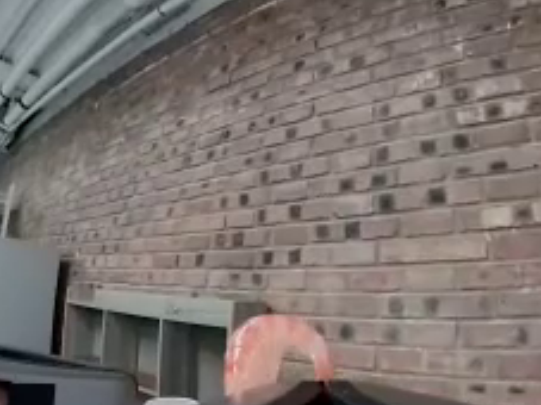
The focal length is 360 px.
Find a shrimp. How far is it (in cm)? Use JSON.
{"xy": [253, 363], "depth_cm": 11.8}
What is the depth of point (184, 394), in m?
0.890
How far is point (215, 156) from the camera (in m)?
1.126
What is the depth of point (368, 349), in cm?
74.6
